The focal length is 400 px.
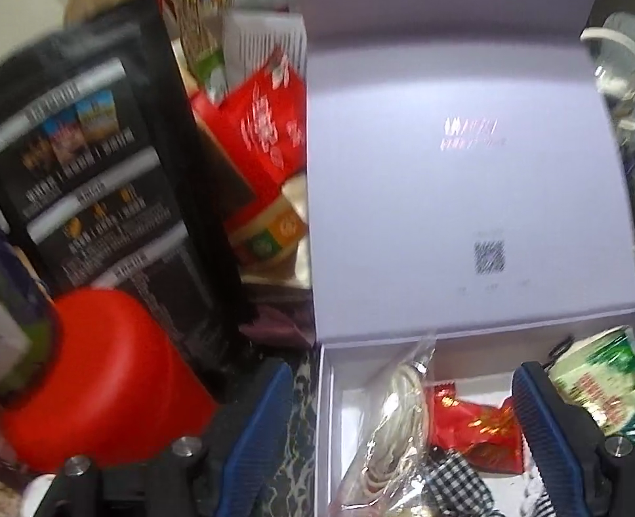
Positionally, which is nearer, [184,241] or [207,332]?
[184,241]

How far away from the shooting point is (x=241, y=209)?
9.95 inches

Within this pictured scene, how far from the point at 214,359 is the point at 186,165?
142mm

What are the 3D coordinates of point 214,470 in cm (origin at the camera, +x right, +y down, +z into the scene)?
(-2.3, 4.3, 7.4)

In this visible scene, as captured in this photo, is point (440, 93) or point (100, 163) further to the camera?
point (440, 93)

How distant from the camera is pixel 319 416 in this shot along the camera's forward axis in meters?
0.216

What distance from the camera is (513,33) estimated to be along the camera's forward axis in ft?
0.819

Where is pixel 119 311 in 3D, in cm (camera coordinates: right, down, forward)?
(-9.2, 2.3, 16.9)

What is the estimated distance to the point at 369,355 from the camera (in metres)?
0.250

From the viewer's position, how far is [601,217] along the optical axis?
0.728ft

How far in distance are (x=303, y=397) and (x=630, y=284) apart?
0.823 ft

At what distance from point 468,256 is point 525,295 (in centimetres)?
4.4

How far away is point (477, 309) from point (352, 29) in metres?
0.222

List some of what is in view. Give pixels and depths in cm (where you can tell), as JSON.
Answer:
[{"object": "black printed pouch", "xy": [92, 164], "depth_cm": 19.1}, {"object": "open lavender box", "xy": [324, 494]}, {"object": "checked cloth", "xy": [476, 516], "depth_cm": 16.6}, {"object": "red canister", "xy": [105, 381], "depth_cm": 14.1}]

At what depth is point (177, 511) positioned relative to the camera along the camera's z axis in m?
0.061

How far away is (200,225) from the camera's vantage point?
24.5cm

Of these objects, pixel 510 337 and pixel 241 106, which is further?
pixel 241 106

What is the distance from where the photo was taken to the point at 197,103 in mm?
220
